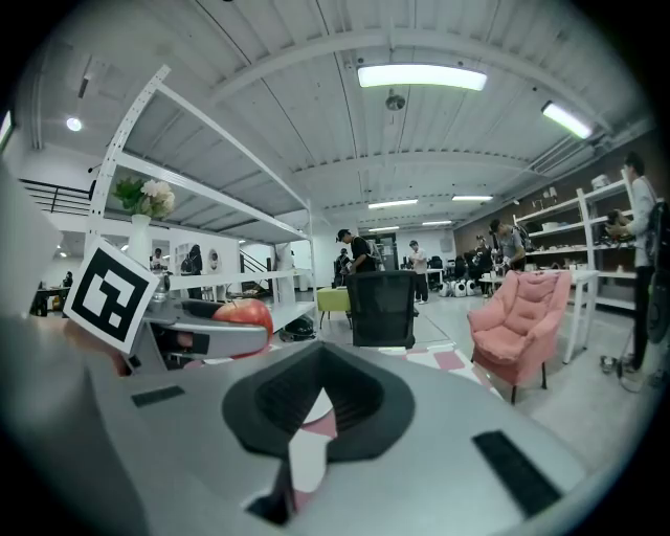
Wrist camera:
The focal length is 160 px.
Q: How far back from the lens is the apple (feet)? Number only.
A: 0.6
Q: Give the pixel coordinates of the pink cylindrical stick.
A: No pink cylindrical stick visible.
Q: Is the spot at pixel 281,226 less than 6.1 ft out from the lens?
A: Yes.
